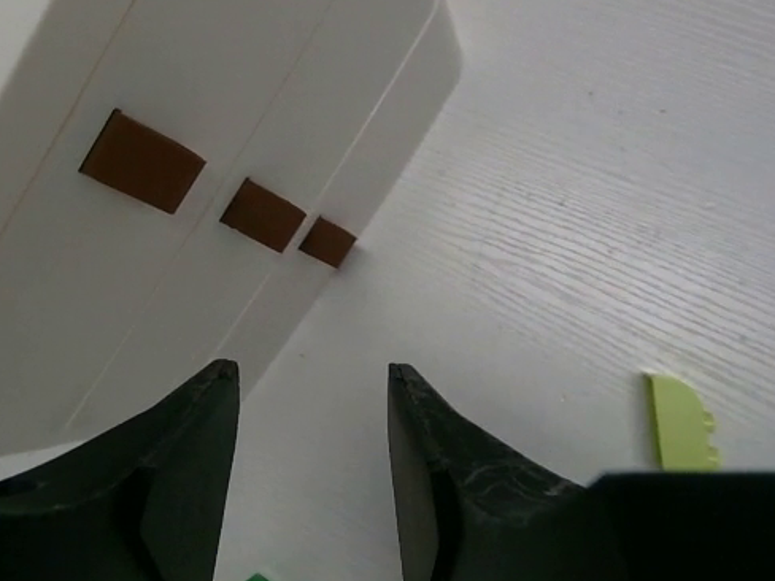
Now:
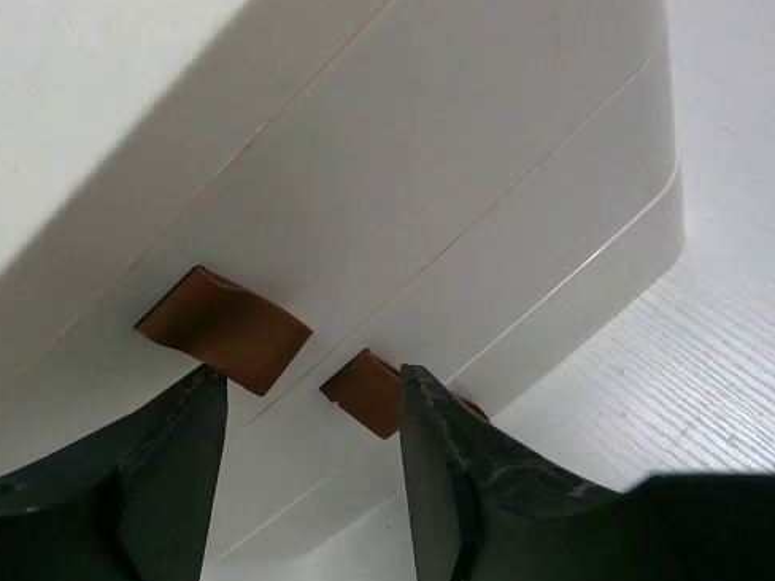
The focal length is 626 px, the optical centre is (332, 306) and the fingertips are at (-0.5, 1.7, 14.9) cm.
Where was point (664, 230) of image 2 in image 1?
[444, 49]
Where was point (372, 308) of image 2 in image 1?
[244, 138]
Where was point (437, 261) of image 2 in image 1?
[283, 90]
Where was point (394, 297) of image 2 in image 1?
[258, 126]
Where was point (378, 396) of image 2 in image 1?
[267, 215]
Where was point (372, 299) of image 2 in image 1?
[243, 129]
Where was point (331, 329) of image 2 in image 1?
[218, 161]
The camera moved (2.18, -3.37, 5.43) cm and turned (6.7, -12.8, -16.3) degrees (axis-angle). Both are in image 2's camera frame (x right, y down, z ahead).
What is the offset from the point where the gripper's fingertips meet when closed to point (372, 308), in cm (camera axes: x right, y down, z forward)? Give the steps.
Match in image 1: (244, 138)
Lens distortion: small
With the camera's turn undone = (244, 138) rotated by (-6.7, 12.8, 16.3) degrees = (423, 216)
Shift in y = 216 − 308 = -92 px
Pixels from centre = 216 − 306 = -90 px
Depth = (focal length × move down − pixels from centre × move ahead) ÷ shift = (626 × (-3.37) − (-90) × 5.43) ÷ (-92) = (-2109.62 − (-488.7)) ÷ (-92) = -1620.92 ÷ (-92) = 17.6 cm
Right of the camera = (x − centre x) × depth ÷ focal length = (372 − 332) × 17.6 ÷ 626 = 1.1 cm
Down from the camera = (y − centre y) × depth ÷ focal length = (308 − 306) × 17.6 ÷ 626 = 0.1 cm
Offset = (right, down, depth) − fingertips = (1.1, 0.1, 17.6) − (-0.5, 1.7, 14.9) = (1.6, -1.6, 2.7) cm
If I closed now, would that point be between the fingertips? no
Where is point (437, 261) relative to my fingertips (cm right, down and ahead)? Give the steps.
Match in image 1: (283, 90)
Lens distortion: small
With the camera's turn undone = (283, 90) rotated by (-6.7, 12.8, 16.3) degrees = (473, 180)
Shift in y = 180 − 261 = -81 px
Pixels from centre = 180 − 306 = -126 px
Depth = (focal length × move down − pixels from centre × move ahead) ÷ shift = (626 × (-3.37) − (-126) × 5.43) ÷ (-81) = (-2109.62 − (-684.18)) ÷ (-81) = -1425.44 ÷ (-81) = 17.6 cm
Right of the camera = (x − centre x) × depth ÷ focal length = (437 − 332) × 17.6 ÷ 626 = 3.0 cm
Down from the camera = (y − centre y) × depth ÷ focal length = (261 − 306) × 17.6 ÷ 626 = -1.3 cm
Offset = (right, down, depth) − fingertips = (3.0, -1.3, 17.6) − (-0.5, 1.7, 14.9) = (3.5, -3.0, 2.7) cm
If I closed now, would that point be between the fingertips? no
